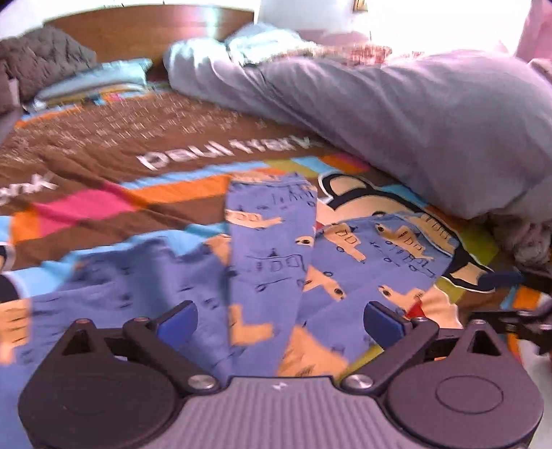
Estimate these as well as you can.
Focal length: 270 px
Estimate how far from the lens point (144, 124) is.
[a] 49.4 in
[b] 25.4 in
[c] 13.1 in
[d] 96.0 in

[b] 25.4 in

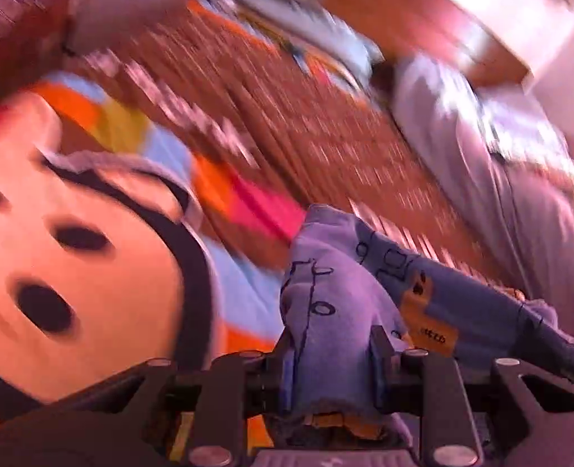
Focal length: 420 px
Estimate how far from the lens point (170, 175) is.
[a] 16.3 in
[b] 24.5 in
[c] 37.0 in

[a] 16.3 in

